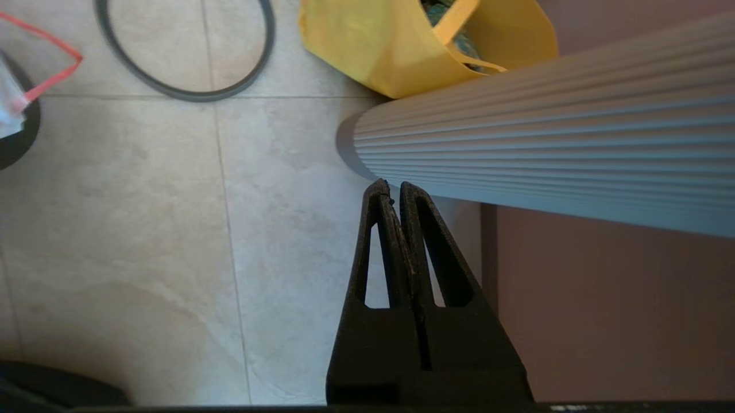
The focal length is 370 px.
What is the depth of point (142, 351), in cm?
61.5
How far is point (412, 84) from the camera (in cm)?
52.9
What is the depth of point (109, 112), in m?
0.557
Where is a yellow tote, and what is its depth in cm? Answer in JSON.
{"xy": [390, 51], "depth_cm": 52.0}
